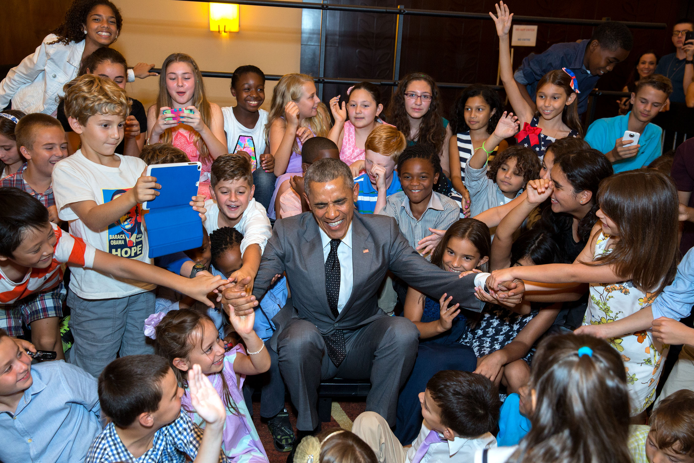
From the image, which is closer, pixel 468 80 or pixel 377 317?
pixel 377 317

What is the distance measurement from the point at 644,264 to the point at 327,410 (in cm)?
159

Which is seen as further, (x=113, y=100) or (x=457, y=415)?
(x=113, y=100)

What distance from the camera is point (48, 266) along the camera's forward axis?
2.24 metres

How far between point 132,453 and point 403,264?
138 centimetres

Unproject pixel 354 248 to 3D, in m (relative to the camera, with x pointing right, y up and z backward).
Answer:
(0.04, -0.08, -2.39)

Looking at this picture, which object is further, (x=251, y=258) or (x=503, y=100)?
(x=503, y=100)

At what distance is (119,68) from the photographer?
122 inches

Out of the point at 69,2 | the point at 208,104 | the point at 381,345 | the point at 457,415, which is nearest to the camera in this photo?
the point at 457,415

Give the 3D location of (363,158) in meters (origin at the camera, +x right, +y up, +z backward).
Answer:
(0.11, 0.50, -3.54)

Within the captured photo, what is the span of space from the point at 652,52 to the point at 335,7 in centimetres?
357

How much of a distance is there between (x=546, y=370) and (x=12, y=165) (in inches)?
120

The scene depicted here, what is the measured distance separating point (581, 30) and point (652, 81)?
334cm

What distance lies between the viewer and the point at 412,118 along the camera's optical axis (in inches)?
146

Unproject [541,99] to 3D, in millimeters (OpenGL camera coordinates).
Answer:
(1292, 878, -3398)

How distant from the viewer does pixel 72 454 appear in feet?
6.06

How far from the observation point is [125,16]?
19.6 ft

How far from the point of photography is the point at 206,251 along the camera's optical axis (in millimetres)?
2732

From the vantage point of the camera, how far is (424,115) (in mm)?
3721

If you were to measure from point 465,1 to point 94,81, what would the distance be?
504cm

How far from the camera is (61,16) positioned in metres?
5.79

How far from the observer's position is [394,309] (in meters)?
3.15

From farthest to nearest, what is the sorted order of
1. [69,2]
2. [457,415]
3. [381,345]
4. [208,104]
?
[69,2] → [208,104] → [381,345] → [457,415]
